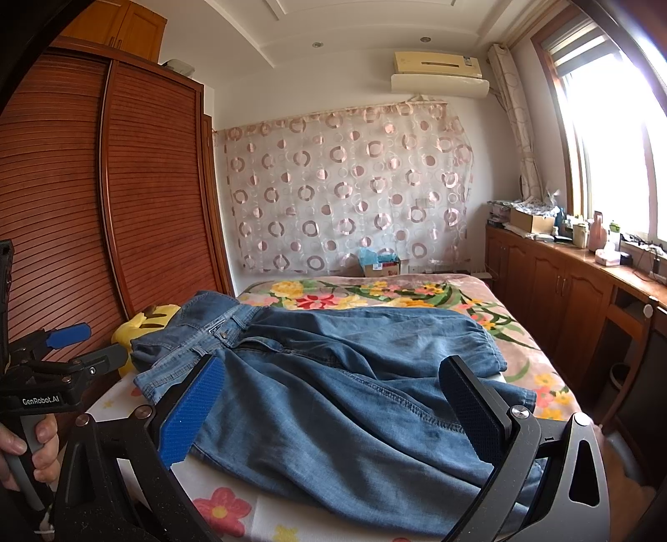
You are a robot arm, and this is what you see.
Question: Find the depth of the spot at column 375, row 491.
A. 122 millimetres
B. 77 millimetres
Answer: A

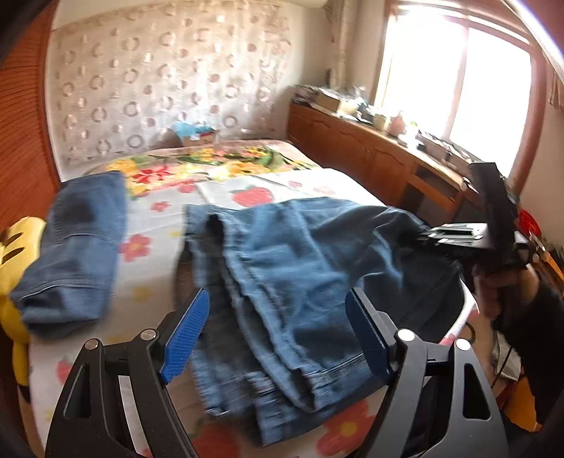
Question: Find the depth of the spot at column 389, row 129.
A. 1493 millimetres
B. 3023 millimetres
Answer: A

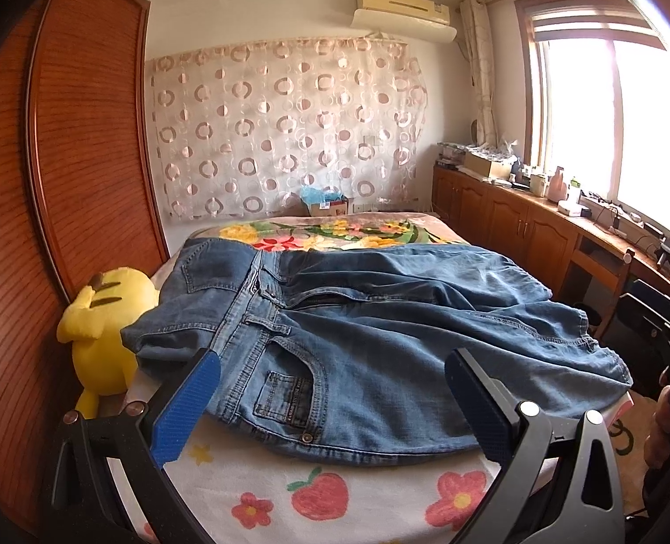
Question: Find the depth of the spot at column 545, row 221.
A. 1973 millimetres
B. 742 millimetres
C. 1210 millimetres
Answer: C

